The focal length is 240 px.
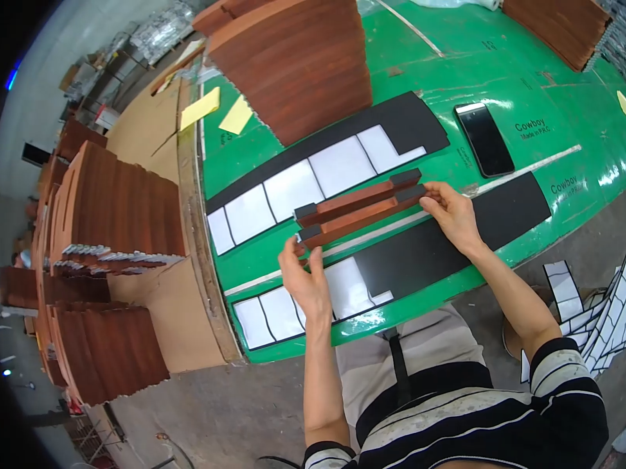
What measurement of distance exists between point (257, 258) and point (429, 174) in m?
0.342

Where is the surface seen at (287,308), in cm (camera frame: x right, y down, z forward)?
(-4.7, 13.1, 40.9)

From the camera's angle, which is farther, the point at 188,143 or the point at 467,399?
the point at 188,143

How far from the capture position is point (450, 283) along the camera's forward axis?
32.9cm

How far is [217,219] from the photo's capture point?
47.4cm

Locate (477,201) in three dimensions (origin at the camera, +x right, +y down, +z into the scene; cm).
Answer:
(27.8, -5.7, 33.6)

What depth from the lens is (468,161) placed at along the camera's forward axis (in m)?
0.351

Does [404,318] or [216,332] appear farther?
[216,332]

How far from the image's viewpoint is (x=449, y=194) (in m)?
0.295

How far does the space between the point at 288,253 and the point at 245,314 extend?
185 mm

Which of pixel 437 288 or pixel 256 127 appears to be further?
pixel 256 127

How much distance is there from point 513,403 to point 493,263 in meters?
0.197

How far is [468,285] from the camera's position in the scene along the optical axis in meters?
0.326

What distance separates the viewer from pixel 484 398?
0.585 feet

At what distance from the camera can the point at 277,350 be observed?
415 mm

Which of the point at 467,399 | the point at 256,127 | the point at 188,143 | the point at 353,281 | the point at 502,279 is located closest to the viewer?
the point at 467,399

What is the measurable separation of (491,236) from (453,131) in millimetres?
208

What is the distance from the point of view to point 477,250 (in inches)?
10.71

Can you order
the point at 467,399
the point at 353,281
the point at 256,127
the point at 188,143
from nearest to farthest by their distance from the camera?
1. the point at 467,399
2. the point at 353,281
3. the point at 256,127
4. the point at 188,143

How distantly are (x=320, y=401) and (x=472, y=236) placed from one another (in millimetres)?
325

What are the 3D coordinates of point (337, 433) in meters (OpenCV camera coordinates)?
(0.024, 0.290, 0.259)

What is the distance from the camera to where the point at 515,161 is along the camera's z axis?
31.4 cm

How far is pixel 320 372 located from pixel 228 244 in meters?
0.294
